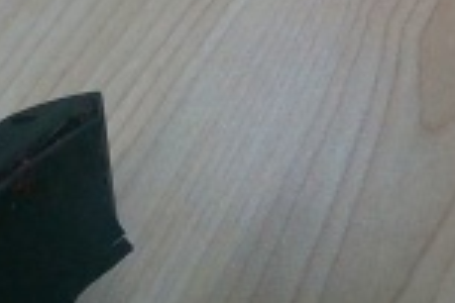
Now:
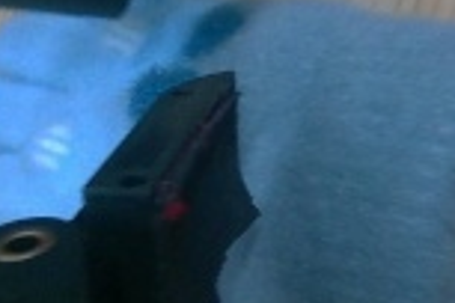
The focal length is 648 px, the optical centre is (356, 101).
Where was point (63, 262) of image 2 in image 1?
on the gripper
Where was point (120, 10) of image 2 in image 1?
moved
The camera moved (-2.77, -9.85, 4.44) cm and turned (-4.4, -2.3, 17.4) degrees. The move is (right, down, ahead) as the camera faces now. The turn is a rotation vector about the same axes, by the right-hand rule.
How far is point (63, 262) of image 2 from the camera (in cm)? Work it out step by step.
Match in image 1: it moves with the camera, so can't triangulate
Depth by eye ~ 6.4 cm
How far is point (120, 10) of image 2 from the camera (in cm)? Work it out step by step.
Match in image 1: it moved, so can't triangulate
Depth by eye ~ 11.5 cm
